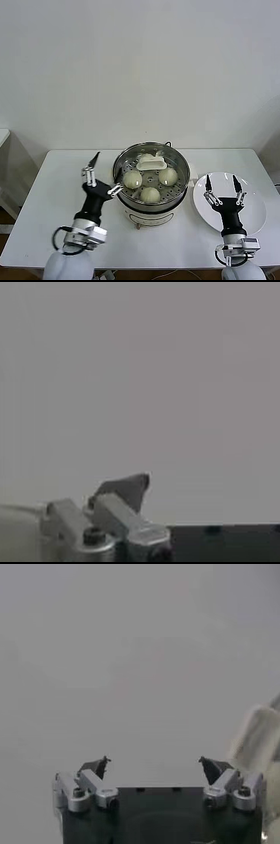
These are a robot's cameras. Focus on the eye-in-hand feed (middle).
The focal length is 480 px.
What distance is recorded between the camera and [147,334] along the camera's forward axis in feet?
2.063

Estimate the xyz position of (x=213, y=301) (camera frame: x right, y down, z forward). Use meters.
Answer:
(0.095, -0.156, 0.613)

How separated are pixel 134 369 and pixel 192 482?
163 mm

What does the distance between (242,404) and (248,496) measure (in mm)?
117

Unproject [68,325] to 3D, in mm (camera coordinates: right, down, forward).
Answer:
(-91, -126, 645)

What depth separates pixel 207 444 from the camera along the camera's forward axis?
619mm

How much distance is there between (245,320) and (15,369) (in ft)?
0.994

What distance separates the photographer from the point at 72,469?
2.130 ft

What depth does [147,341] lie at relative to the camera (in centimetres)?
62.9

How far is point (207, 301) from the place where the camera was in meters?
0.615

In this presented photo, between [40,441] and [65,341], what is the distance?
13.2 centimetres

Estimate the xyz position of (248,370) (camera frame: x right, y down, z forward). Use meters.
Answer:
(0.139, -0.065, 0.605)

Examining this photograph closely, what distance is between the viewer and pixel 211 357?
61.8cm

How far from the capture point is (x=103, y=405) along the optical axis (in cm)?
64.2

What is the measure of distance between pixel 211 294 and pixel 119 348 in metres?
0.139

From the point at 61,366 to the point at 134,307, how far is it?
12.1 centimetres

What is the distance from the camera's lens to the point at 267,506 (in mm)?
604

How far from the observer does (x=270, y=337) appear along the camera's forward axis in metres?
0.593
